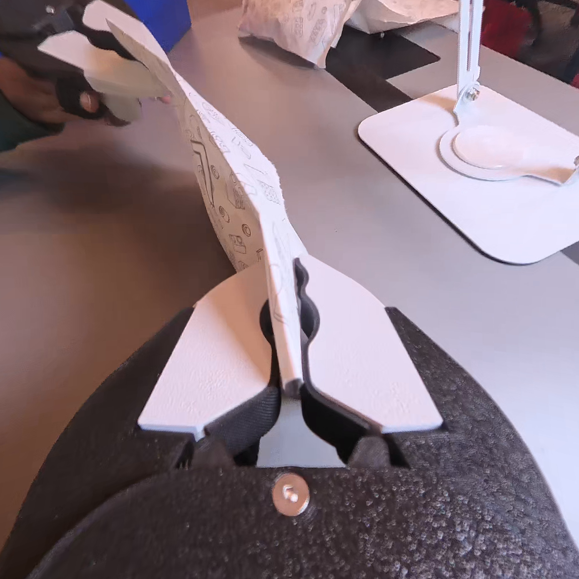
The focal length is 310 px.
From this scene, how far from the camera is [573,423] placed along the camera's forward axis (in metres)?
0.177

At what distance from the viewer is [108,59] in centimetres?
21.1

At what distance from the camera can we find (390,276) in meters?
0.238

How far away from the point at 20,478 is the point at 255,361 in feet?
0.712

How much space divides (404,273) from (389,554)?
0.213 metres

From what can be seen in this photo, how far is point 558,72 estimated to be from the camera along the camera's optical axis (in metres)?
1.603

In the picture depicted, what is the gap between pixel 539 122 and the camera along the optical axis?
0.302 m

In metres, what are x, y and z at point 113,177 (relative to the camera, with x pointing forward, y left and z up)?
(0.338, 0.195, 0.125)

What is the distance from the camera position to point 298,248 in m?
0.158

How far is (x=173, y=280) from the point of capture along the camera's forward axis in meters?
0.258

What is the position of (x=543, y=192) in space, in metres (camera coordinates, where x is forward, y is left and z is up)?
(0.257, -0.215, 0.083)

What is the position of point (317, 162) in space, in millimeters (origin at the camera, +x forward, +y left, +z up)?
(315, -28, 133)

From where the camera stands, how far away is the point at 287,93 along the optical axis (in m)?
0.391

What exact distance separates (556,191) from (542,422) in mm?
195

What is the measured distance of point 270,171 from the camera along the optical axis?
0.148 m

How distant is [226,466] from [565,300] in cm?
25.5

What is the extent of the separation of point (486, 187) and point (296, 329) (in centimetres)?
27.4
